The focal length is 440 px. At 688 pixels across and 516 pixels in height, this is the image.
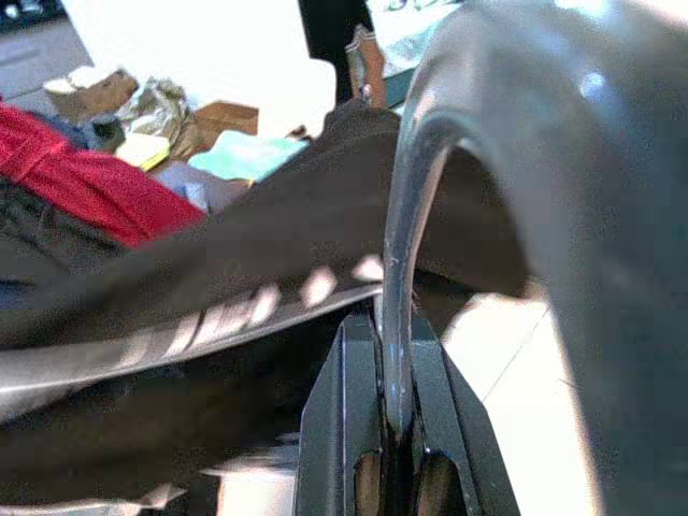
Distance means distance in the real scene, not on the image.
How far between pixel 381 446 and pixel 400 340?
18 mm

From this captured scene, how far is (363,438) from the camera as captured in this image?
0.07m

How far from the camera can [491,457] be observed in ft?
0.21

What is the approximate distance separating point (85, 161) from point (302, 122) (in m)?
0.56

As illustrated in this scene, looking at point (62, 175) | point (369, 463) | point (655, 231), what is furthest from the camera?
point (62, 175)

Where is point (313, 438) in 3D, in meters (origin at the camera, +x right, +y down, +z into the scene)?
(-0.004, 0.029, 0.066)

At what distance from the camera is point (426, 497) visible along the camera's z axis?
6.6cm

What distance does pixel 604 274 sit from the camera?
42 millimetres

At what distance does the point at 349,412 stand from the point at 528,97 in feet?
0.17

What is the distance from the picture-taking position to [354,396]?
0.07 m

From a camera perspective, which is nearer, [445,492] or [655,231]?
[655,231]

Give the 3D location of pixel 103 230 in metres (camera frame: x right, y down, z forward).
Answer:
(-0.291, -0.025, 0.535)

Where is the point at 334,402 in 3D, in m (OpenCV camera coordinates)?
(-0.001, 0.025, 0.071)

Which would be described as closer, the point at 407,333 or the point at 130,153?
the point at 407,333

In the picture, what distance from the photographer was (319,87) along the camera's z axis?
3.166 feet

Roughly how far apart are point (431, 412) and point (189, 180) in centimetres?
80.4

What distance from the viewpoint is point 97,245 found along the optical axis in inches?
20.73

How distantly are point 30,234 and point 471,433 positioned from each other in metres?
0.57

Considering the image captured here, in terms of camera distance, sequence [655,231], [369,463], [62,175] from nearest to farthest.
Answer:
[655,231]
[369,463]
[62,175]

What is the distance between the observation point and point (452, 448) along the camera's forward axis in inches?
2.55

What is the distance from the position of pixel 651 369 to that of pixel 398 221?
0.116 feet

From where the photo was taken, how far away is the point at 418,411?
72mm

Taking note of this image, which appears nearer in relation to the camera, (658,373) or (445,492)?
(658,373)
